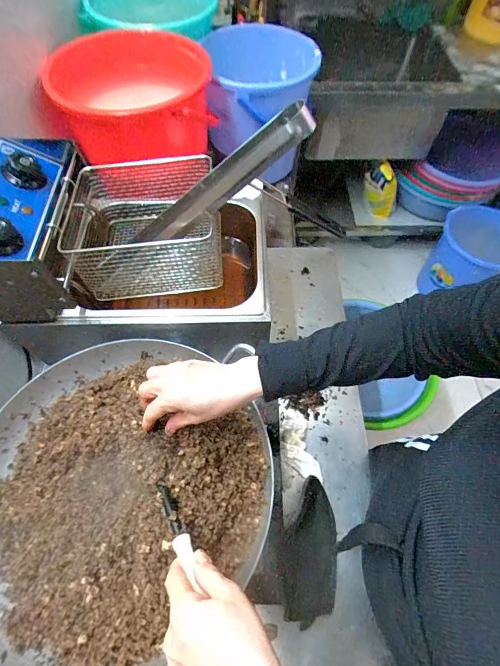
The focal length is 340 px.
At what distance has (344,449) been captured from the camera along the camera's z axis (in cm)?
58.6

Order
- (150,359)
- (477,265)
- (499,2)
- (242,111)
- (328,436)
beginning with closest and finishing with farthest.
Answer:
(150,359) → (328,436) → (242,111) → (499,2) → (477,265)

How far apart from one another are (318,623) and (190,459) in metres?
0.309

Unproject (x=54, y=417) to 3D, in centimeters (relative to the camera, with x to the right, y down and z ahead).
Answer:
(-26.6, 11.5, 46.2)

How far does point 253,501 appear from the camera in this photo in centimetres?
41.8

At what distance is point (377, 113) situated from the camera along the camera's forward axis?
1106 millimetres

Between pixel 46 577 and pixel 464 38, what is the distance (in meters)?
1.664

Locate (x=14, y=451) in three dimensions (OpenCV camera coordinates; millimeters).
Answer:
(-325, 164, 469)

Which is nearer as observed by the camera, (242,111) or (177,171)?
(177,171)

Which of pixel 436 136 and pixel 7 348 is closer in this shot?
pixel 7 348

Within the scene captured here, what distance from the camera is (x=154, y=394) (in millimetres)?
373

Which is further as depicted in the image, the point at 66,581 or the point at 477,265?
the point at 477,265

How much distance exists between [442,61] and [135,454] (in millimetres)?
1444

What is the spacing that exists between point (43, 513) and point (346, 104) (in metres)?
1.247

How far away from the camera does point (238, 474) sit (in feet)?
1.384

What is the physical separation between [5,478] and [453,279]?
65.44 inches

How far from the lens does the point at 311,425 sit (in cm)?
60.0

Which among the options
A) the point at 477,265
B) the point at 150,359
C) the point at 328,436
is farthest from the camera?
the point at 477,265

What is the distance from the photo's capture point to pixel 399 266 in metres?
1.744

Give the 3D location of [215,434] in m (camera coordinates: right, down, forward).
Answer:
(-0.044, 0.129, 0.433)

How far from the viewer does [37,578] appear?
0.397 meters

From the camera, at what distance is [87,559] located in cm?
38.2

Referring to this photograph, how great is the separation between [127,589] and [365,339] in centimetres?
37.5
